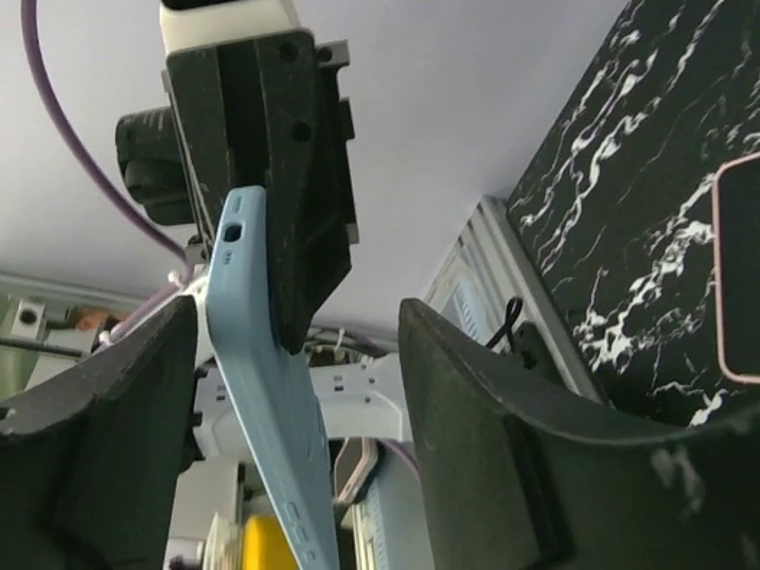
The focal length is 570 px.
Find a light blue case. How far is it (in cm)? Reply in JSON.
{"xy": [267, 381], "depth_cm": 15.5}
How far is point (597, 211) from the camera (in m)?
0.534
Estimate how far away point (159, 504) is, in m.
0.107
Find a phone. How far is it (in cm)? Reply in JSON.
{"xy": [736, 188], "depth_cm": 38.6}
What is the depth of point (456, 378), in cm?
9.0
